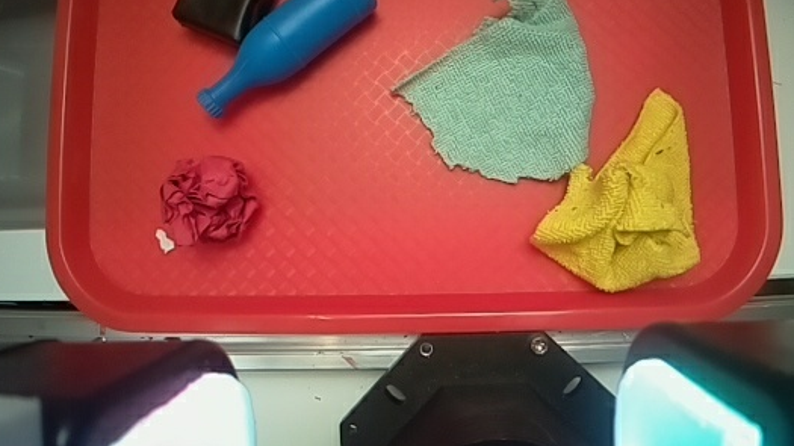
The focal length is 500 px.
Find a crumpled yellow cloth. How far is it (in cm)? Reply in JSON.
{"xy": [629, 200], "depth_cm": 24.4}
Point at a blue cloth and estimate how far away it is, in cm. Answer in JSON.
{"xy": [513, 89], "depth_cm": 27.1}
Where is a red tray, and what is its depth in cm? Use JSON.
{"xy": [412, 260], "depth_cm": 27.6}
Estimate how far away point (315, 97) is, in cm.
28.5
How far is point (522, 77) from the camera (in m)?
0.271
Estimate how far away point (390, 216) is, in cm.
27.8
